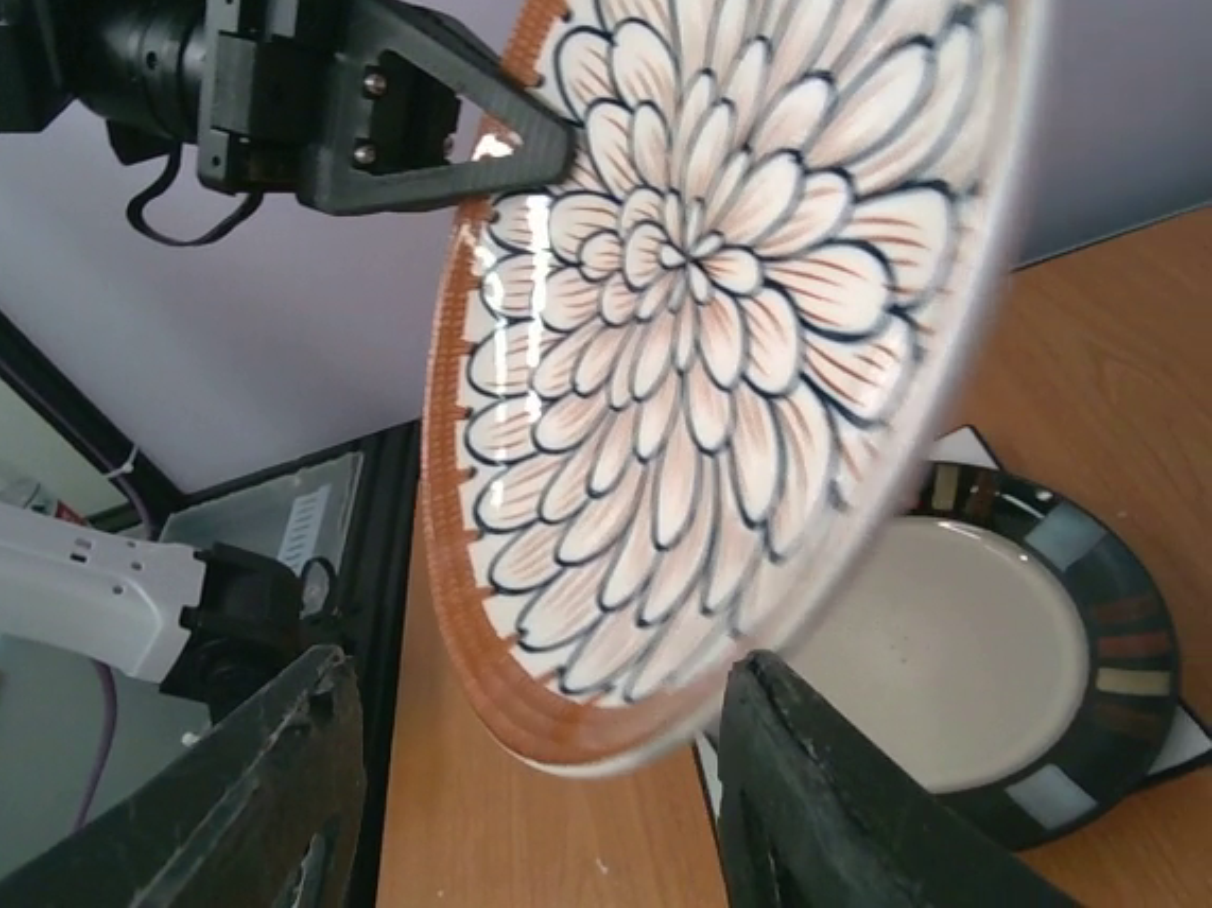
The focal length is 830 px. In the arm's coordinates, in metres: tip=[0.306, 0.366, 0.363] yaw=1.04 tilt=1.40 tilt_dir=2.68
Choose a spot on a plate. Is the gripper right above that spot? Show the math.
Plate: at (724, 295)
Spot straight below the gripper: below the picture
Gap right in the picture ~ 0.033 m
Gap up in the picture ~ 0.090 m
Picture right, in the arm's axes = (cos(yaw), sin(yaw)) = (cos(1.04), sin(1.04)) = (0.506, 0.862)
Picture up, in the arm's axes = (-sin(yaw), cos(yaw)) = (-0.862, 0.506)
Move = gap right * picture right + gap up * picture up = 0.033 * (0.506, 0.862) + 0.090 * (-0.862, 0.506) = (-0.061, 0.074) m
Target = tip + move = (0.306, 0.366) + (-0.061, 0.074) = (0.245, 0.440) m
Distance to move = sqrt((-0.061)**2 + 0.074**2) = 0.096 m
Lined up (within 0.02 m)? 0.096 >= 0.02, so no
